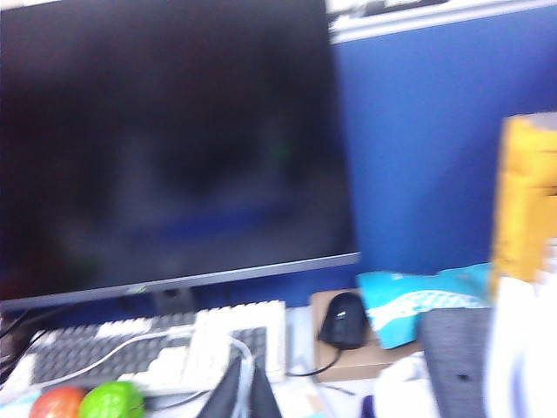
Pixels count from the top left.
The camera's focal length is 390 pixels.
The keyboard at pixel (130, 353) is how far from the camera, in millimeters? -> 620
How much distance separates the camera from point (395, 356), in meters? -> 0.558
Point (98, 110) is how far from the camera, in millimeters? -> 445
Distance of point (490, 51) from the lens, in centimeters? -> 54.3
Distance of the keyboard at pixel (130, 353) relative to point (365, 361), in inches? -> 14.1
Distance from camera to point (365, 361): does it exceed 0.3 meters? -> Yes.
